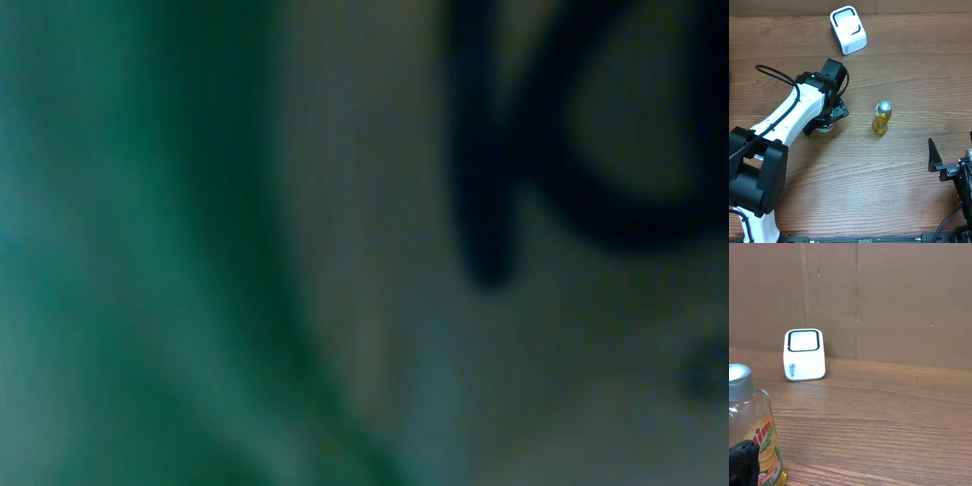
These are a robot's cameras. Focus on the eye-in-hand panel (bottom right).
**Question:** For my depth test, please say which of the bottle at x=744, y=427 and the scanner at x=804, y=354 is the farther object.
**Answer:** The scanner

**Question:** I'm curious how wide the scanner at x=804, y=354 is.
**Answer:** Approx. 3.6 in

